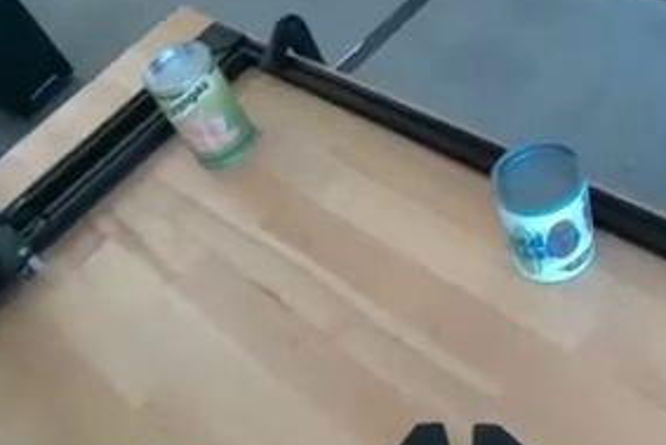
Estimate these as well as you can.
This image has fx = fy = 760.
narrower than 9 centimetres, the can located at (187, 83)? Yes
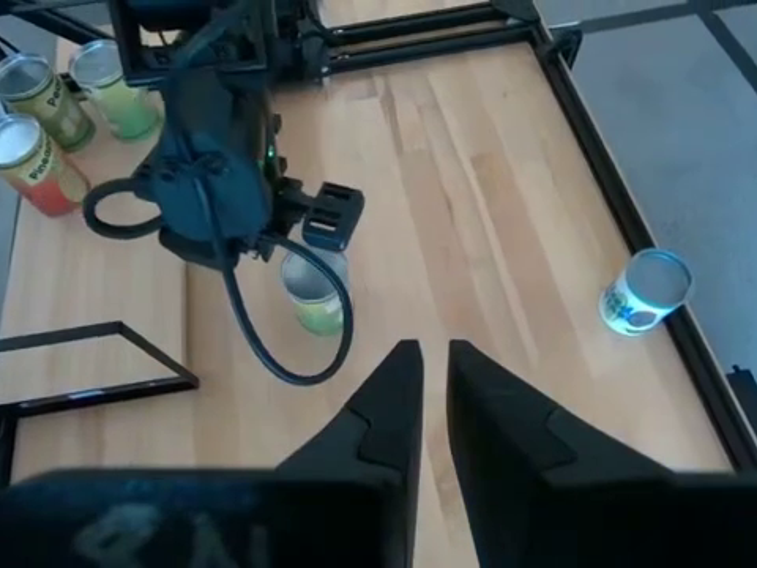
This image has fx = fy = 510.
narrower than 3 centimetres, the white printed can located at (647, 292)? No
